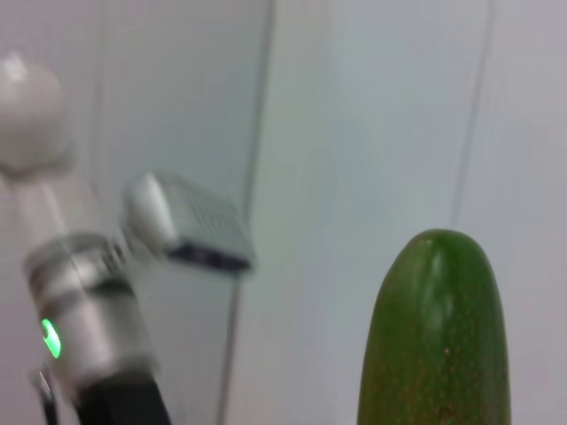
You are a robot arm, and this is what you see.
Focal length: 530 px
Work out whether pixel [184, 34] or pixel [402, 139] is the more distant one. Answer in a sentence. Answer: It's pixel [184, 34].
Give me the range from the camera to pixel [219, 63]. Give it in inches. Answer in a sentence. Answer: Pixel [219, 63] sits about 46.8 inches away.
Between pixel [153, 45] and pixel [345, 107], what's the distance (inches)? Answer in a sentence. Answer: I'd say 22.2 inches.
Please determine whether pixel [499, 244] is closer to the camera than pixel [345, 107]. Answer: Yes
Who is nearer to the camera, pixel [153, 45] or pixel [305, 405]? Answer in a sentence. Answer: Pixel [305, 405] is nearer.
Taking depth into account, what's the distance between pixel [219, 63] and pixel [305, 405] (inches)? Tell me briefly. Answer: Estimated: 29.3 inches.
